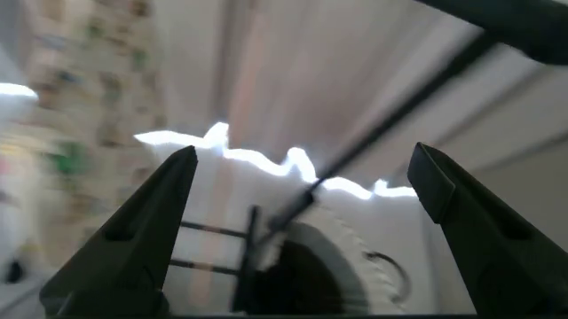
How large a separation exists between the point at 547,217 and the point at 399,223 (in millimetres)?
541

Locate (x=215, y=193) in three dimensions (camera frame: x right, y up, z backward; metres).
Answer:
(-0.277, -0.152, -1.199)

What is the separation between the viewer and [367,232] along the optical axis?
134.0 cm

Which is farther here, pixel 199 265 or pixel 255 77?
pixel 199 265

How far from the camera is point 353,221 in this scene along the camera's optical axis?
4.391ft

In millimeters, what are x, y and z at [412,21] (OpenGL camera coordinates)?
(284, 295, -623)

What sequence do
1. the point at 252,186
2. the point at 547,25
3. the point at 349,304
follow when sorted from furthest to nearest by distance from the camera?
the point at 252,186 → the point at 349,304 → the point at 547,25

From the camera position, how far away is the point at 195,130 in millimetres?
1175

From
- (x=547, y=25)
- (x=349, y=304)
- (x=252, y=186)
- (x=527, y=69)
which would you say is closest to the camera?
(x=547, y=25)

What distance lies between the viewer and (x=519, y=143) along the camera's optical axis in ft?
3.296

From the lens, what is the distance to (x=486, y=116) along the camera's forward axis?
2.974 ft

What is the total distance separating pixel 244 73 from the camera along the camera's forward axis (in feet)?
2.686

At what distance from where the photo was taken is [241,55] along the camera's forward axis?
2.506 ft

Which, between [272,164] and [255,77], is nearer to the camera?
[255,77]

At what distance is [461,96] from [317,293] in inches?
32.23

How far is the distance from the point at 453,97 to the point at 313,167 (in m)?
0.634

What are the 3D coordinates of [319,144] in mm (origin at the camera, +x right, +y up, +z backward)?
(147, 49, -1142)

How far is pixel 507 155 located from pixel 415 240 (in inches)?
21.45

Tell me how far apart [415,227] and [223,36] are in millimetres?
1231

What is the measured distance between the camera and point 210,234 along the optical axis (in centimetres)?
113.3

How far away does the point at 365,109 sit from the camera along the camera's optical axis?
906 millimetres

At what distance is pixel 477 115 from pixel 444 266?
76.2 cm

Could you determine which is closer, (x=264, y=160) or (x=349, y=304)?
(x=349, y=304)
